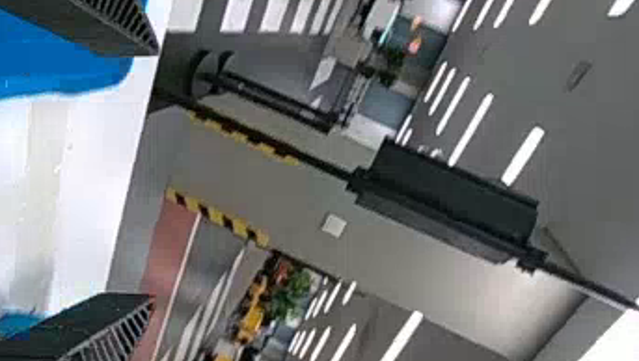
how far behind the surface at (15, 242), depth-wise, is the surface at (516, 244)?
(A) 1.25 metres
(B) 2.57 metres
(A)
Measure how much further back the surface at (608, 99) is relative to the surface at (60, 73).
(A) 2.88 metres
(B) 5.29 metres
(A)
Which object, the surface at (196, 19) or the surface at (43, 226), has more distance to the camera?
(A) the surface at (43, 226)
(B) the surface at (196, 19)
(B)
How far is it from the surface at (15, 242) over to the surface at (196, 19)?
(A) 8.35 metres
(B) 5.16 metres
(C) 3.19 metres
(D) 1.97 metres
(D)
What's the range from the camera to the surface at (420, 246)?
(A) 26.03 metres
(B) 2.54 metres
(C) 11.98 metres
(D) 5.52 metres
(B)
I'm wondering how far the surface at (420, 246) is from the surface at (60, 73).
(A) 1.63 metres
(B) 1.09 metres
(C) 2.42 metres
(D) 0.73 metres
(C)
